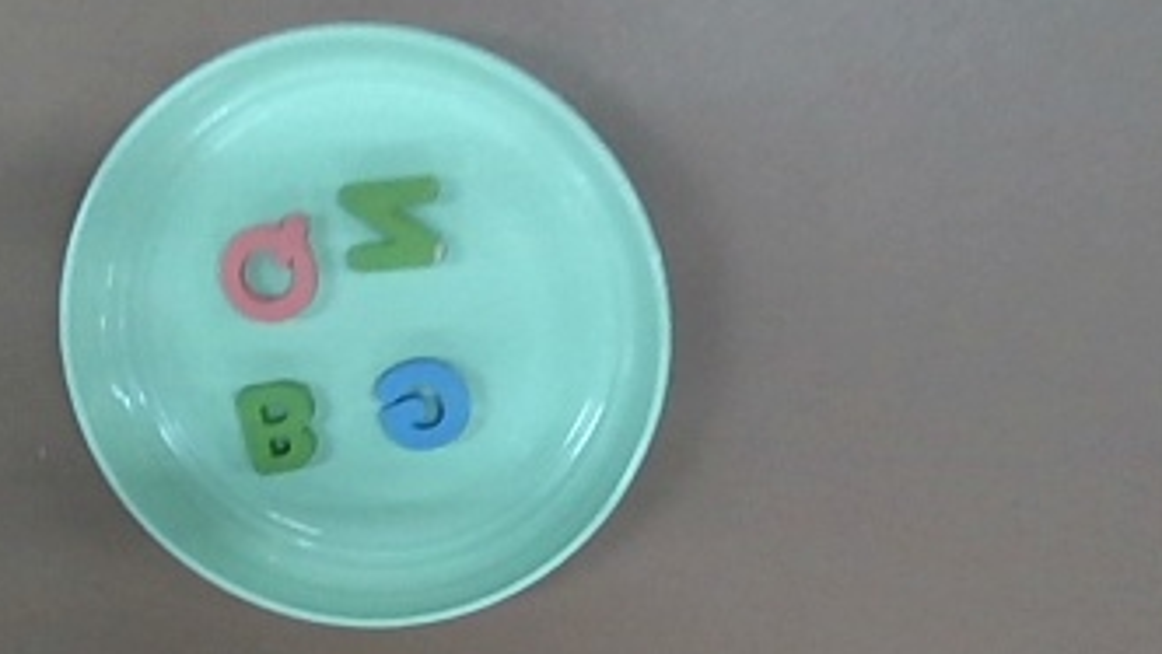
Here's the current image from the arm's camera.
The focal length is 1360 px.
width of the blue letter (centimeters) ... 3.1
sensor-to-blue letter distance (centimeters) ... 46.1
